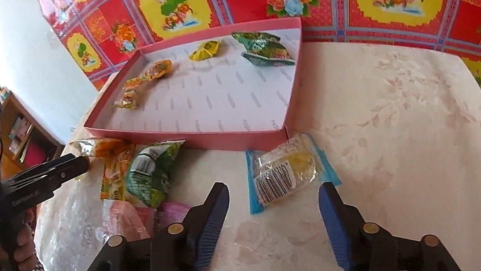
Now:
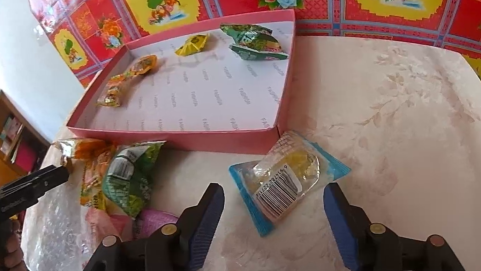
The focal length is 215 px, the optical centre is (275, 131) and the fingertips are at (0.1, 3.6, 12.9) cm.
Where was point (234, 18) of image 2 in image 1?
[245, 25]
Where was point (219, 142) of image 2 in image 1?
[233, 142]
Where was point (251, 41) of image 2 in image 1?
[261, 49]
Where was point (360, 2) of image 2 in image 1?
[362, 10]
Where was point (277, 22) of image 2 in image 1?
[284, 29]
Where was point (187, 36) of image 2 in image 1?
[199, 42]
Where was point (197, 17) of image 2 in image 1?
[209, 24]
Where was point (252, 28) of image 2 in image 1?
[261, 36]
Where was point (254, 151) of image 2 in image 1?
[264, 150]
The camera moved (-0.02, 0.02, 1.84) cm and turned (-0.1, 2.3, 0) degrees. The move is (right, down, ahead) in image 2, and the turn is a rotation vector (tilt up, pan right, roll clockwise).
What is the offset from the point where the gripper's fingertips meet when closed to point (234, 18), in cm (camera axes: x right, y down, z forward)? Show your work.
Same point in image 1: (245, 25)
Lens distortion: too large to triangulate
Estimated depth ≈ 23.4 cm
Right of the camera ≈ -4.9 cm
Down from the camera ≈ -13.8 cm
Offset = (right, down, depth) − fingertips = (-4.9, -13.8, 23.4) − (0.1, 3.6, 12.9) = (-5.0, -17.4, 10.5) cm
Between the fingers? no
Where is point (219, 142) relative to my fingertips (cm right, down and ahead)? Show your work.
Same point in image 1: (233, 142)
Lens distortion: small
Corrected for the turn = (233, 142) rotated by (0.1, -2.3, 0) degrees = (224, 142)
Shift in x = 224 − 219 = 5 px, too small to triangulate
Estimated depth ≈ 14.1 cm
Right of the camera = (x − centre x) × depth ÷ focal length = (219 − 275) × 14.1 ÷ 215 = -3.7 cm
Down from the camera = (y − centre y) × depth ÷ focal length = (142 − 131) × 14.1 ÷ 215 = 0.7 cm
Offset = (right, down, depth) − fingertips = (-3.7, 0.7, 14.1) − (0.1, 3.6, 12.9) = (-3.8, -2.9, 1.2) cm
Between the fingers? no
